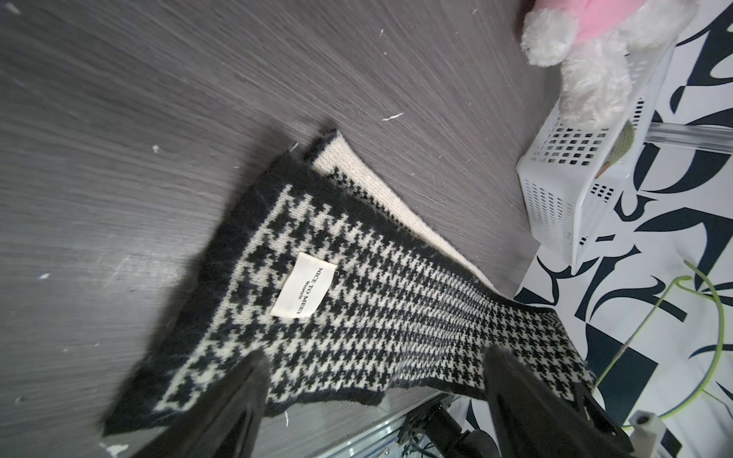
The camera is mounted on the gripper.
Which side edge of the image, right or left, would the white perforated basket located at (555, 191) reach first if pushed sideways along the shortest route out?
right
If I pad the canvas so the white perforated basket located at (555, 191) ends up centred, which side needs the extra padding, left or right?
right
